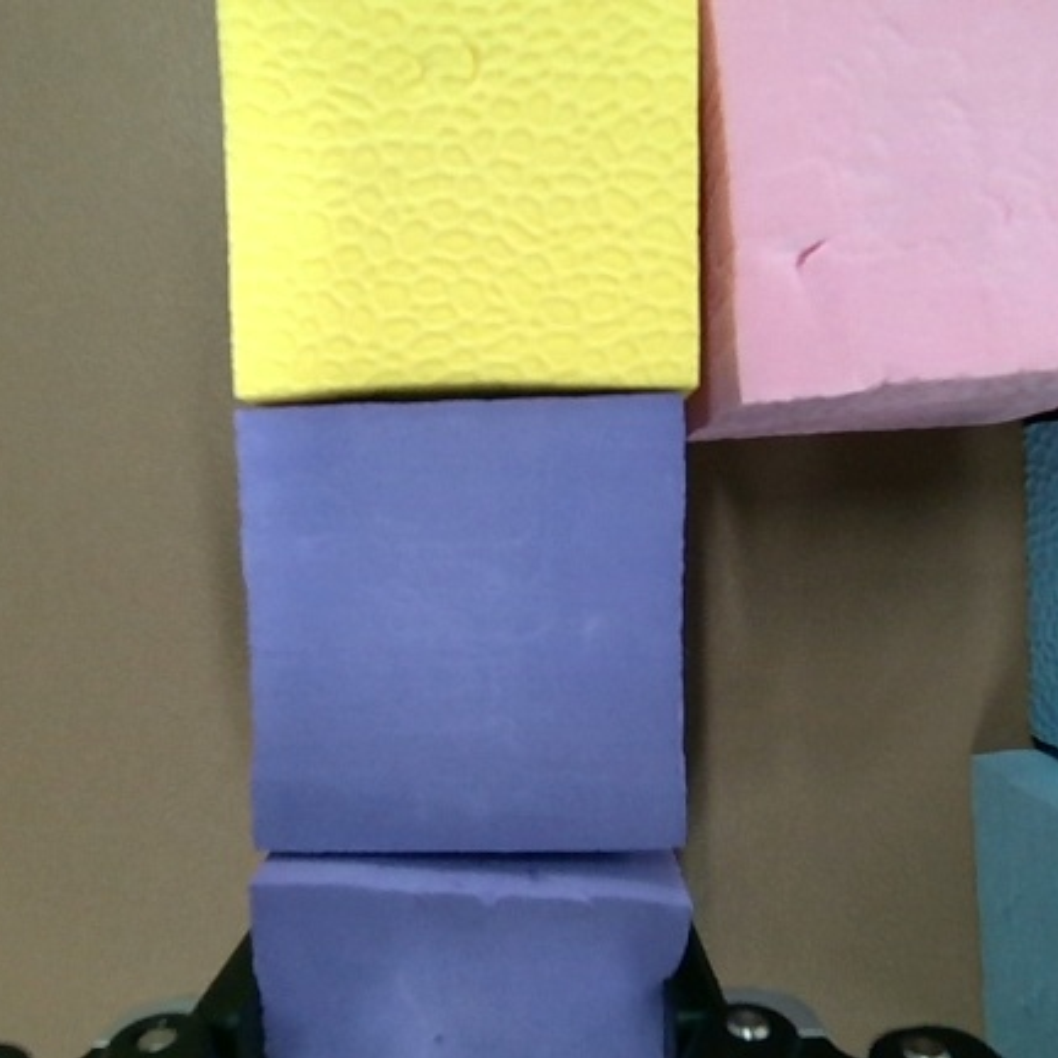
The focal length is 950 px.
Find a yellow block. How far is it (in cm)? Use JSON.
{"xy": [461, 199], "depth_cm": 11.8}
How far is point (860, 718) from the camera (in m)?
0.186
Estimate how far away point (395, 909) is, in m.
0.124
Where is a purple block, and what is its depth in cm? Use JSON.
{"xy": [471, 980], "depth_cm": 12.5}
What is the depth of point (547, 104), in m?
0.117
